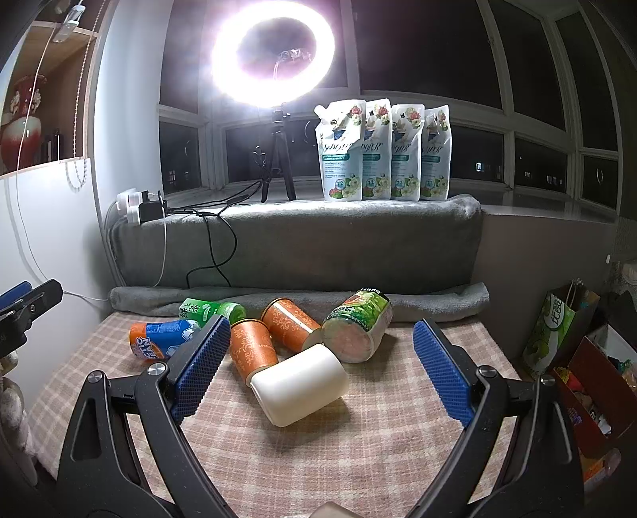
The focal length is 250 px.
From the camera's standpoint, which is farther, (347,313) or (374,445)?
(347,313)

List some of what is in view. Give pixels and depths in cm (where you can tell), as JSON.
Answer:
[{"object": "grey blanket", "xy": [338, 247], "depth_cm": 41.8}, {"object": "tripod", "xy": [278, 159], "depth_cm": 46.6}, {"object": "lit ring light", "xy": [272, 54]}, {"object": "checked bench", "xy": [358, 458], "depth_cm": 18.4}, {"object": "white cup", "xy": [299, 390], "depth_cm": 22.2}]

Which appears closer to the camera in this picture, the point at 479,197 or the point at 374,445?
the point at 374,445

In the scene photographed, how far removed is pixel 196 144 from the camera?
1.01 meters

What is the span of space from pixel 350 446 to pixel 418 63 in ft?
4.56

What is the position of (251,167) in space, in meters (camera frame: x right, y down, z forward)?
(-0.347, -0.423, 1.151)

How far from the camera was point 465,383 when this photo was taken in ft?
0.21

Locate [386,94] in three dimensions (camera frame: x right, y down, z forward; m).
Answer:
(0.306, -0.726, 0.939)

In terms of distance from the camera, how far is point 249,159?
1.14 meters

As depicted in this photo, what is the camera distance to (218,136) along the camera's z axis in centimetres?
104.5

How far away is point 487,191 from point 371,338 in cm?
121.6

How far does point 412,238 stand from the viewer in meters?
0.40

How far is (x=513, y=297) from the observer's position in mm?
432

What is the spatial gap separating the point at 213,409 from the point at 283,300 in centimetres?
20.0

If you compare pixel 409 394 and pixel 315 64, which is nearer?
pixel 409 394

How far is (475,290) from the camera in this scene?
0.38 metres

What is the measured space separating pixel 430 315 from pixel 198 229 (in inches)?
17.61

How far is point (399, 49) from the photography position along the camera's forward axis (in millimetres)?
851
